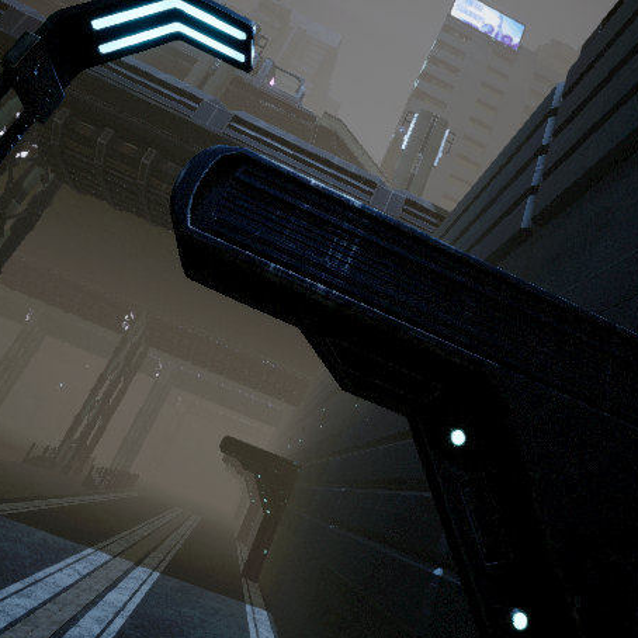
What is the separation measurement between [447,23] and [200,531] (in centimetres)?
6286

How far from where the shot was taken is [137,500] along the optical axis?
99.4 ft

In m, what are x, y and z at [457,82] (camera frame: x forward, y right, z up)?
(54.67, 16.55, 27.92)

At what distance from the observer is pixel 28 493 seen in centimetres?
1849

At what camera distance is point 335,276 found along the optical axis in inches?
104

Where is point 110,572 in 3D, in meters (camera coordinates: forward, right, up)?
(11.73, -5.50, -6.73)

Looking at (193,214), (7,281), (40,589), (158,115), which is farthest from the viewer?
(7,281)

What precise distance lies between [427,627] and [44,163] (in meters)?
16.9

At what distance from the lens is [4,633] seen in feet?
22.0

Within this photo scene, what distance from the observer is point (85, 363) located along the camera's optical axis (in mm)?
64179

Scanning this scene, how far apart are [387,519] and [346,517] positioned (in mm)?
2556

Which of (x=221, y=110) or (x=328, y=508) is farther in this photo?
(x=221, y=110)

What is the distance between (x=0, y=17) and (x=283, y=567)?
19.1 metres

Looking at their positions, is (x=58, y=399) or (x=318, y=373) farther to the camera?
(x=58, y=399)

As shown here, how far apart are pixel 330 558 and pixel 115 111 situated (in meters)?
13.9

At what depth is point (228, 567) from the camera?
18823mm

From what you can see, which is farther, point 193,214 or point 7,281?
point 7,281

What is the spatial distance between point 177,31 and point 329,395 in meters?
18.6

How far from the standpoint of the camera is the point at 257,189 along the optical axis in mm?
2759

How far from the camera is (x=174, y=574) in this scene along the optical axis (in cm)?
1420

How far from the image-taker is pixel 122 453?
45.0 m

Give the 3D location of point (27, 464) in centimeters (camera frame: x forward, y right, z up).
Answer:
(2767, -1767, -892)

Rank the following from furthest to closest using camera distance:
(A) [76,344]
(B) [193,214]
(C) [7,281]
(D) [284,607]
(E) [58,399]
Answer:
(E) [58,399]
(A) [76,344]
(C) [7,281]
(D) [284,607]
(B) [193,214]
